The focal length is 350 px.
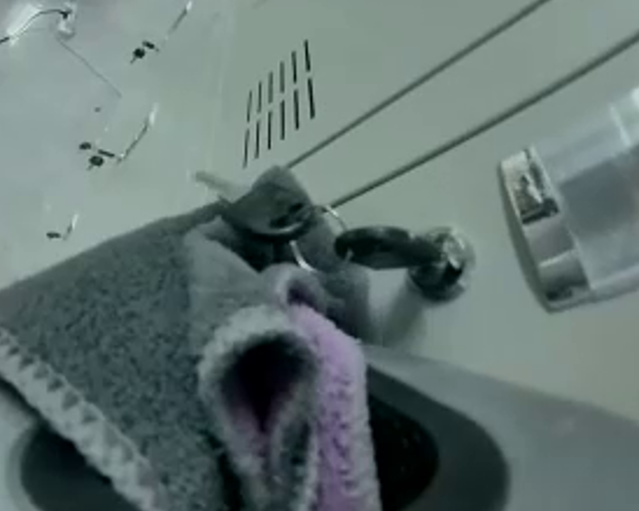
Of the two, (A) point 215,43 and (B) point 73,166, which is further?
(B) point 73,166

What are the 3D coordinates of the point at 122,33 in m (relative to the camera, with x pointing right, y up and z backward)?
(-0.892, 0.969, -1.211)

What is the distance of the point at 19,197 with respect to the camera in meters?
0.834

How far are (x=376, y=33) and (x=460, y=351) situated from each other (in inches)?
5.49

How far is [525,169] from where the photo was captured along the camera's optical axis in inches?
3.63

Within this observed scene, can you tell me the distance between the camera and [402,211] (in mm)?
120

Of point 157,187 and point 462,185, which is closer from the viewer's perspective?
point 462,185

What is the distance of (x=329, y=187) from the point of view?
0.147 metres

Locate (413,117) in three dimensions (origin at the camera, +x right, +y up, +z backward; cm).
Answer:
(3.6, 5.0, -12.3)

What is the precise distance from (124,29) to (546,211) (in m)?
1.794

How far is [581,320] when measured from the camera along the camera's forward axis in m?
0.078

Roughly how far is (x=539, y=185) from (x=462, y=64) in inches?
2.13

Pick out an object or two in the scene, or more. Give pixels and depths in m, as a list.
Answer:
- keyed lock [406, 250]: 0.108 m

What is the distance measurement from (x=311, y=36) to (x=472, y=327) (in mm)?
182

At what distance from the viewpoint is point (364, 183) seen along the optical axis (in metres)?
0.134

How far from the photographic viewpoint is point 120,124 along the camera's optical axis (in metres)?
0.589

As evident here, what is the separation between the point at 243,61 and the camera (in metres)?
0.247

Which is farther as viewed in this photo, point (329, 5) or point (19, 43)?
point (19, 43)
